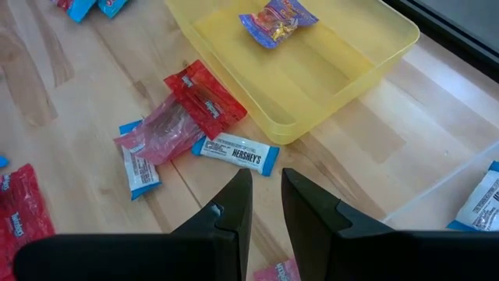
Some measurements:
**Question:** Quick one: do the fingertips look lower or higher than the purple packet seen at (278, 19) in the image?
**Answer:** Lower

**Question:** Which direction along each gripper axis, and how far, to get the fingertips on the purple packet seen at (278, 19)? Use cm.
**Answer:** Right: 2.9 centimeters, up: 8.7 centimeters and forward: 28.0 centimeters

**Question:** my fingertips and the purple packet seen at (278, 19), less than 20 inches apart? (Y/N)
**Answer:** Y

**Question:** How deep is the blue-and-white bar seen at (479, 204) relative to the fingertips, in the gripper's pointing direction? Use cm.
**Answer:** 9.6 centimeters

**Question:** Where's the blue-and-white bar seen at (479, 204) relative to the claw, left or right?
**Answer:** Right

